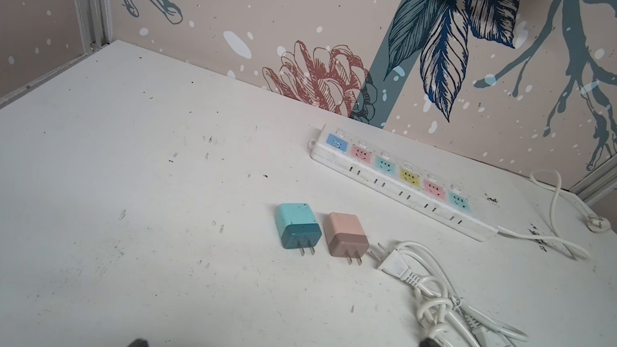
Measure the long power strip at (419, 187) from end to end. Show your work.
True size ≈ 27.3 cm
Opposite edges: (318, 137), (482, 219)
Apparent size = √((482 - 318)² + (219 - 137)²) = 183 px
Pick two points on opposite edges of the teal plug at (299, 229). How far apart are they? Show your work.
True size ≈ 4.9 cm
Opposite edges: (291, 203), (304, 246)
Apparent size = √((304 - 291)² + (246 - 203)²) = 45 px
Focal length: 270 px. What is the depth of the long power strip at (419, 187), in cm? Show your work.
Depth = focal length · true size / apparent size = 270 · 27.3 / 183 = 40.3 cm
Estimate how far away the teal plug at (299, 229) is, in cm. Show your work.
Depth = focal length · true size / apparent size = 270 · 4.9 / 45 = 29.4 cm
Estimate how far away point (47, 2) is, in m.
0.432
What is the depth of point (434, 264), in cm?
35.7
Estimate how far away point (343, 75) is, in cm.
58.2
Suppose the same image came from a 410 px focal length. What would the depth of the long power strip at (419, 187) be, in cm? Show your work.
Depth = focal length · true size / apparent size = 410 · 27.3 / 183 = 61.2 cm
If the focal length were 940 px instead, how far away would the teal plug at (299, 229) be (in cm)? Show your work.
Depth = focal length · true size / apparent size = 940 · 4.9 / 45 = 102.4 cm
